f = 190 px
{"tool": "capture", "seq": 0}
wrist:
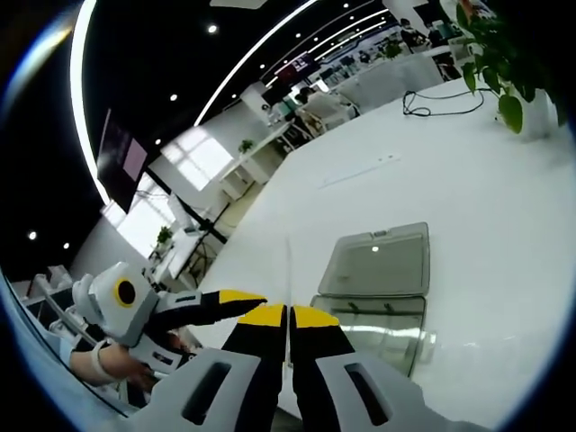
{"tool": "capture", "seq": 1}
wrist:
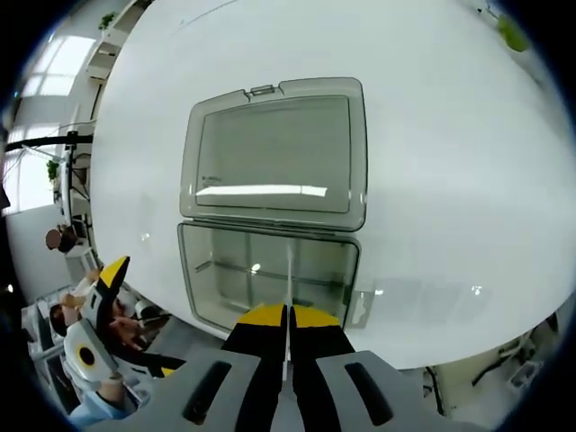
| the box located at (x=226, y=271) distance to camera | 20 cm |
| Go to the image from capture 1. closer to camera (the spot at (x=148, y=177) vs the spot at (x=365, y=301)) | the spot at (x=365, y=301) |
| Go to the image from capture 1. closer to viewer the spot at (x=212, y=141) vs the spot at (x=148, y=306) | the spot at (x=212, y=141) |
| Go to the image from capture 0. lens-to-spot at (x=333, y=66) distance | 429 cm |
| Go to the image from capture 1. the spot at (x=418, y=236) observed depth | 14 cm |
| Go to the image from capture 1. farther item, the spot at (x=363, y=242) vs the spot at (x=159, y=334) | the spot at (x=159, y=334) |
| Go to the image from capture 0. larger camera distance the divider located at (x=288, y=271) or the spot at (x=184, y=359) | the divider located at (x=288, y=271) |
